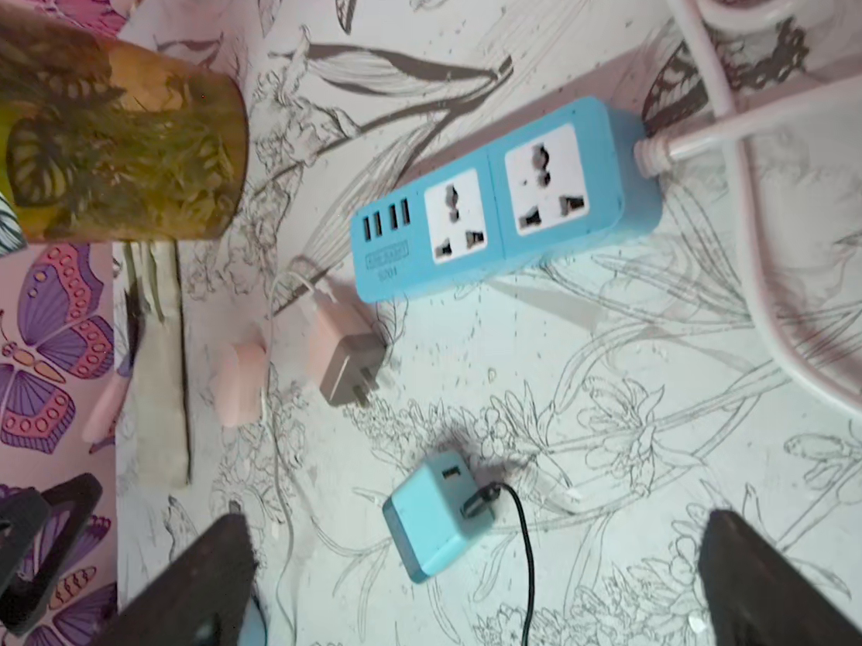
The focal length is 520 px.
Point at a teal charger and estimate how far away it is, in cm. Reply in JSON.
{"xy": [432, 532], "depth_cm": 24.8}
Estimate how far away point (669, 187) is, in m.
0.205
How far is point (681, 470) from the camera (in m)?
0.199
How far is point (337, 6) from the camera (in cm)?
35.7
